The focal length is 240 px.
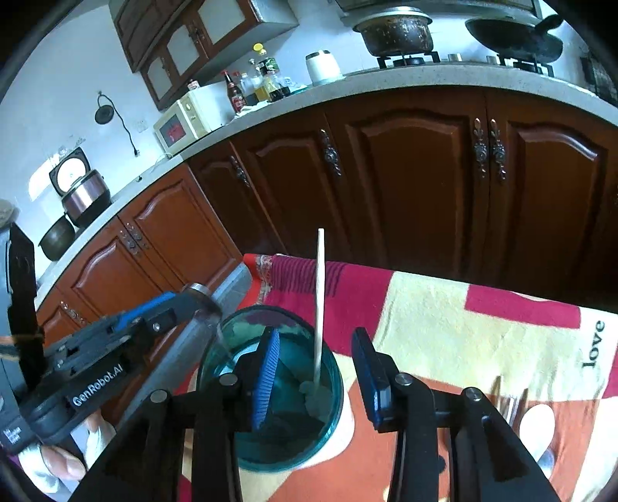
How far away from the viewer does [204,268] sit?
46.13 inches

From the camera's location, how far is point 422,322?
0.240 m

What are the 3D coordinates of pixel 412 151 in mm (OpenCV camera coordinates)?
(243, -294, 481)

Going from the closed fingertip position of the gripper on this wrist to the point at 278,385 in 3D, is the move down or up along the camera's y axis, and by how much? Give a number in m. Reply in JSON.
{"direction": "down", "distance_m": 0.058}

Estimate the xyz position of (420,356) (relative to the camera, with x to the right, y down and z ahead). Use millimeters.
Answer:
(121, 91, 234)

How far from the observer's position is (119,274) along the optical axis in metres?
0.796

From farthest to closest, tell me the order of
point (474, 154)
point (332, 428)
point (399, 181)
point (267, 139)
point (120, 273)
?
point (120, 273)
point (267, 139)
point (399, 181)
point (474, 154)
point (332, 428)

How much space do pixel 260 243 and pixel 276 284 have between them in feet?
2.639

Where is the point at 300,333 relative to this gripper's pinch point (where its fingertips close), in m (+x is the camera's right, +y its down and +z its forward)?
(-0.009, 0.008, 0.045)

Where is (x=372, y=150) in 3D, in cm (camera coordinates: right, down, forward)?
(15.6, -31.6, 53.4)

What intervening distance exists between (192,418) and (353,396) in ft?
0.711

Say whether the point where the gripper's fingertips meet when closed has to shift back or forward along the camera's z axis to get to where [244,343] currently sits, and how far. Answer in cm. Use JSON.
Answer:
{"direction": "forward", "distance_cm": 6.4}

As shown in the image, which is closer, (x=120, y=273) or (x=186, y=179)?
(x=120, y=273)

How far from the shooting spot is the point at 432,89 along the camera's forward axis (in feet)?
1.103

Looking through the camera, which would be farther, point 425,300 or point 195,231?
point 195,231

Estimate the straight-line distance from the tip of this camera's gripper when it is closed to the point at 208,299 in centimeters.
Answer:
8.2

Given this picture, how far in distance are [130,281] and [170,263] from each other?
0.227m

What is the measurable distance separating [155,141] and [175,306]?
5.532 feet

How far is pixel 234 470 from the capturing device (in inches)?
1.78

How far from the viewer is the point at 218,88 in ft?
3.061

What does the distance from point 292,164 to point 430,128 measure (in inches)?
17.11

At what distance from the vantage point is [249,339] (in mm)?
193

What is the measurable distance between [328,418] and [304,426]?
25 millimetres

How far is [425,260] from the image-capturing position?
70.5cm

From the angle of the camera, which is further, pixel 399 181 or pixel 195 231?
pixel 195 231

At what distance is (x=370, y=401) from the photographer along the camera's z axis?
0.077m

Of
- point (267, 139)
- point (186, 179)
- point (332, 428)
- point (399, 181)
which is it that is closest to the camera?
point (332, 428)
